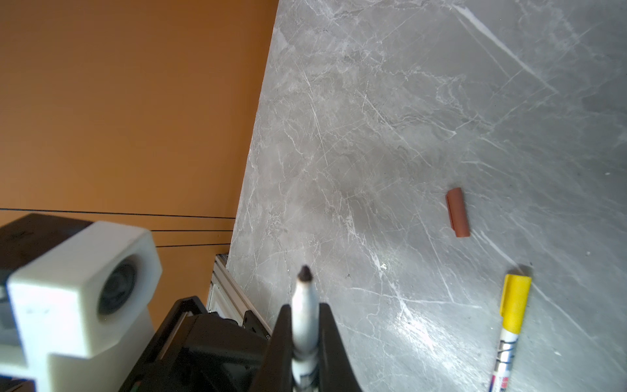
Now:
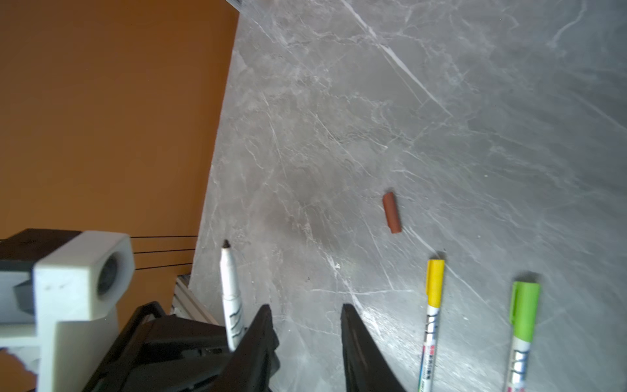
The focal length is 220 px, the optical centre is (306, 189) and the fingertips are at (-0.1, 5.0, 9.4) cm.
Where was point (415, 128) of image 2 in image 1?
[498, 109]
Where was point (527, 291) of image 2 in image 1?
out of view
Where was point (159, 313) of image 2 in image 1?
[199, 309]
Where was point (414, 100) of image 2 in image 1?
[499, 74]
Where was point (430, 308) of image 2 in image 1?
[506, 333]
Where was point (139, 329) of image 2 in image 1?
[179, 325]
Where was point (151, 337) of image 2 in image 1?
[191, 340]
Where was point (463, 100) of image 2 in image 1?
[578, 70]
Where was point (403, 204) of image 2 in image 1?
[474, 204]
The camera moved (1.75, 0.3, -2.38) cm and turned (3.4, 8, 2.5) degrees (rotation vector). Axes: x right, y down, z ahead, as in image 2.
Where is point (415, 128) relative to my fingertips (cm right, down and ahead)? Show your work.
In image 1: (498, 109)
Lens distortion: small
With the camera's turn undone = (498, 109) rotated by (-3.4, -8, -2.5) degrees = (444, 124)
Shift in x = 444 - 415 = 29 px
Pixels from centre = 444 - 306 = 138 px
Depth = (focal length * move right - pixels from centre * move ahead) / shift = (220 * 1.75 - 138 * (-2.38)) / 29 = (385 - (-328.44)) / 29 = 713.44 / 29 = 24.6 cm
Right of the camera: about 12.2 cm
Down from the camera: about -6.5 cm
Offset = (right, down, depth) - fingertips = (12.2, -6.5, 24.6) - (-0.1, 5.0, 9.4) = (12.3, -11.5, 15.2) cm
Between the fingers? no
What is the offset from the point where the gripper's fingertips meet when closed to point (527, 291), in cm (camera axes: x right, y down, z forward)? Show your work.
In image 1: out of view, so can't triangulate
Estimated depth: about 16.8 cm
Right of the camera: about 16.9 cm
Down from the camera: about 7.3 cm
Offset = (right, down, depth) - fingertips = (16.9, 7.3, 16.8) - (-0.1, 5.0, 9.4) = (17.0, 2.3, 7.4) cm
Between the fingers? no
